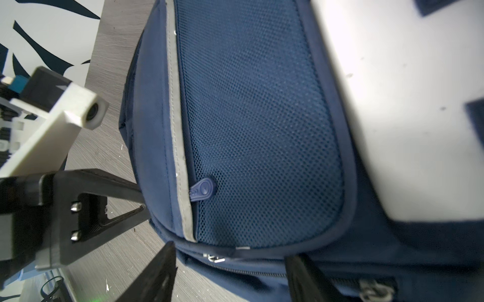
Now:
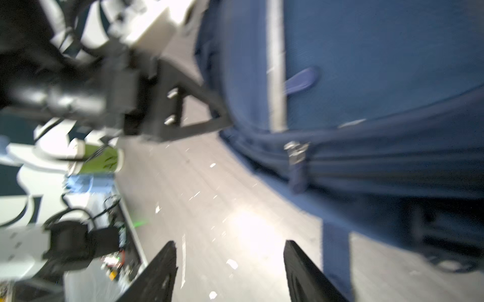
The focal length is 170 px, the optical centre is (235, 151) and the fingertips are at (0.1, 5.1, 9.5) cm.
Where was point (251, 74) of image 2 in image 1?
[163, 173]
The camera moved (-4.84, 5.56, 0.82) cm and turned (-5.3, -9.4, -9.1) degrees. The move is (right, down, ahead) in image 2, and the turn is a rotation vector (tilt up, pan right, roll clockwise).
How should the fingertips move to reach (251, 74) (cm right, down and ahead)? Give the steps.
In image 1: (163, 173)
Lens distortion: small, but non-square pixels can throw off triangulation
Estimated depth ~ 14.4 cm
Right of the camera ~ 1.4 cm
Down from the camera ~ -6.1 cm
Offset = (right, down, depth) - fingertips = (1.4, -6.1, 14.4) - (0.1, 5.1, 9.5) = (1.3, -11.2, 4.9) cm
Would the fingertips close on that exact spot? no
